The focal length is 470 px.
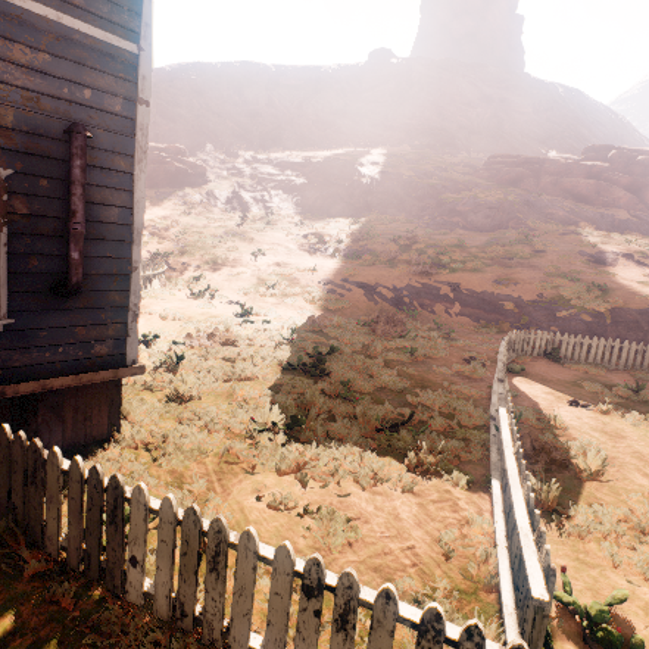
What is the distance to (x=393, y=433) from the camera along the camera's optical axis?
24.1 ft

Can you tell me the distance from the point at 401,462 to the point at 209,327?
9.68 m

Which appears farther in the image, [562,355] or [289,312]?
[289,312]

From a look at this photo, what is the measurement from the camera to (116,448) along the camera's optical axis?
6383 millimetres

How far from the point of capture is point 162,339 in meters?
13.8

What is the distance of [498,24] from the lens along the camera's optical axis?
71.1 meters

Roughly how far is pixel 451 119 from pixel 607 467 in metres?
62.0

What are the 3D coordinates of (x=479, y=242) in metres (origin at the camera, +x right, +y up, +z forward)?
(10.32, 5.53, 31.19)

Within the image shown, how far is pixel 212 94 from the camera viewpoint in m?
60.7

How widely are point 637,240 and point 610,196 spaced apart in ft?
30.9

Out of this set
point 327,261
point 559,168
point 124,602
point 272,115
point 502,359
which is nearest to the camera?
point 124,602

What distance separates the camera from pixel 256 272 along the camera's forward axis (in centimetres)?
2436

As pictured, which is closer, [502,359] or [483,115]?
[502,359]

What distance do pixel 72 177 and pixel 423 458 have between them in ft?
18.3

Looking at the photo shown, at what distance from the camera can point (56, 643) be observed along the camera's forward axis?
350 centimetres

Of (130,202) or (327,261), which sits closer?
(130,202)

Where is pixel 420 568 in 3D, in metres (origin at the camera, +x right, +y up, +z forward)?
(0.94, -2.39, 4.64)

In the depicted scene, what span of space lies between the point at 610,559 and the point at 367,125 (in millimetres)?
63470

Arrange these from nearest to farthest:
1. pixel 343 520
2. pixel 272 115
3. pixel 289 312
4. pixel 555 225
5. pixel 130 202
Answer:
pixel 343 520 < pixel 130 202 < pixel 289 312 < pixel 555 225 < pixel 272 115

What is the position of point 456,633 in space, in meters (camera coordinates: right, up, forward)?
(0.78, -1.80, 2.77)

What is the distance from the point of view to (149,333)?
14.0 m

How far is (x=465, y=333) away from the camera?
61.7 ft

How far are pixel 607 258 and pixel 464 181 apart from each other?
19.5 metres
